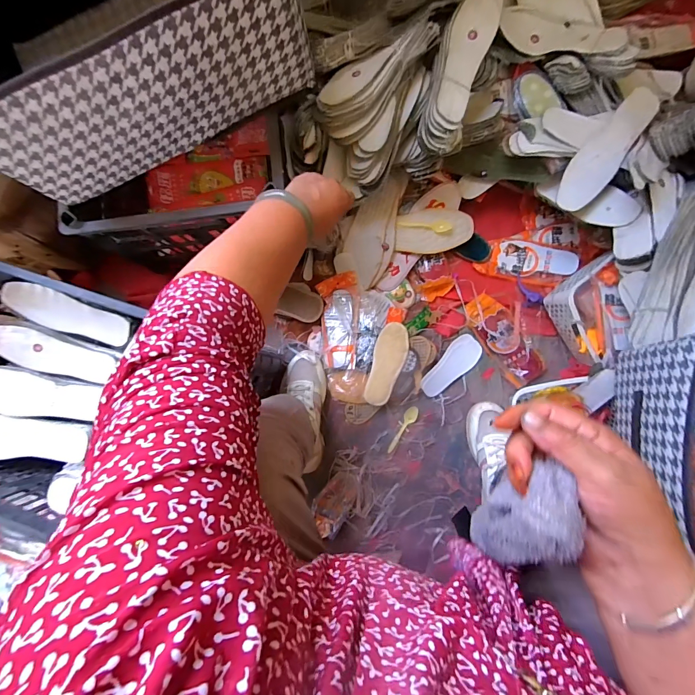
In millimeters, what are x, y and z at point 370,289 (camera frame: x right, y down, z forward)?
(46, -118, 742)

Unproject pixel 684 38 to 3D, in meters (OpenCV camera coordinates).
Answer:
(0.654, -0.599, 0.706)

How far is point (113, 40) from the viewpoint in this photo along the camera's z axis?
0.357 metres

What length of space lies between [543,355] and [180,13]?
76.7cm

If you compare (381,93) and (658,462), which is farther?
(381,93)

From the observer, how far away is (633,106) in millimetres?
617

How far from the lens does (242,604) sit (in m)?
0.144

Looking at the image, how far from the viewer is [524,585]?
39.6 cm

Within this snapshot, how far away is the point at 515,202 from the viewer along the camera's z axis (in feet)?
2.520

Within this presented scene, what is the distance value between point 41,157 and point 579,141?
2.622 feet

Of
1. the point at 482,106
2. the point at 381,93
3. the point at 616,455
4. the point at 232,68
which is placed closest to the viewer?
the point at 616,455

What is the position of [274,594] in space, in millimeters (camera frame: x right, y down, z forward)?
(-37, 124, 183)

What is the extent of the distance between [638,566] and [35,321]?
85.3cm

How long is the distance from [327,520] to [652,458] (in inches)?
21.15

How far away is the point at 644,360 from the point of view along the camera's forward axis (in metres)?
0.530

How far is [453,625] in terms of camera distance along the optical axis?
21.0cm

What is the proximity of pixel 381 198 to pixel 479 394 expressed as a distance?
1.450ft

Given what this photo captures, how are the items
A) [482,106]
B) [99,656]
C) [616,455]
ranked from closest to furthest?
[99,656] < [616,455] < [482,106]

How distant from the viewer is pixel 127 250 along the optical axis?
2.170ft

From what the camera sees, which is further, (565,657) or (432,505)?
(432,505)

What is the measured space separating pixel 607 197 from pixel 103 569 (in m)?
0.837

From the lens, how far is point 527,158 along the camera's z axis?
0.660 metres

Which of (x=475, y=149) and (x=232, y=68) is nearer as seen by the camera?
(x=232, y=68)
